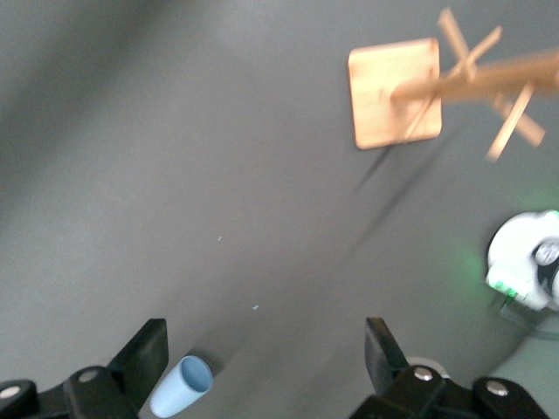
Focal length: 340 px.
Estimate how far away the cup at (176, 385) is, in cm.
60.6
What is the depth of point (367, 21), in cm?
56.2
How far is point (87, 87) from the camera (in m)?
0.540
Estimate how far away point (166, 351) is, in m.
0.154
